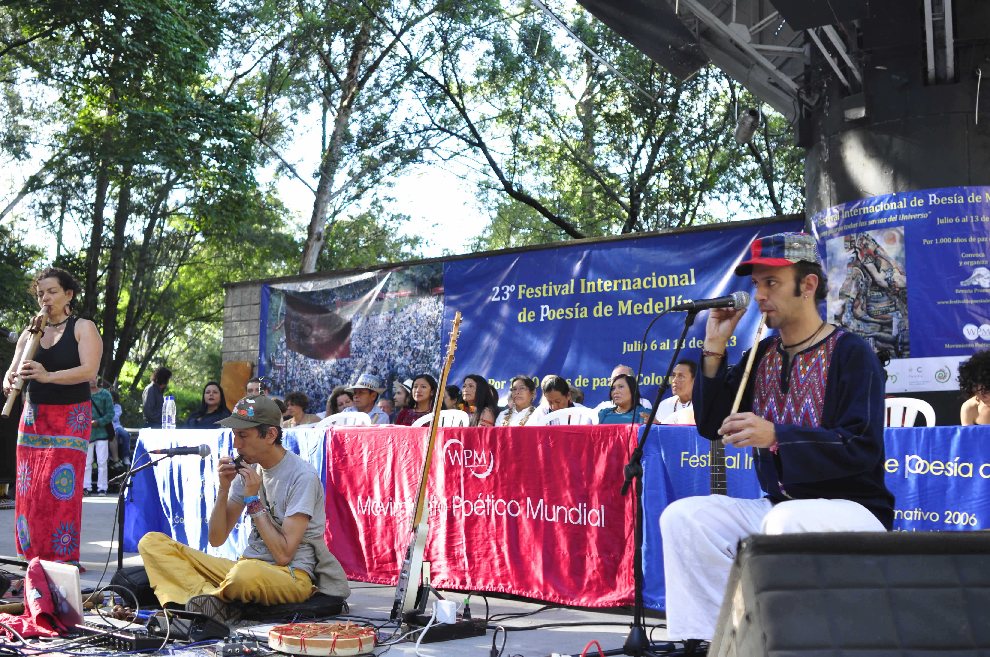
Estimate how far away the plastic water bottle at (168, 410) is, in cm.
825.8
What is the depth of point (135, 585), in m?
5.012
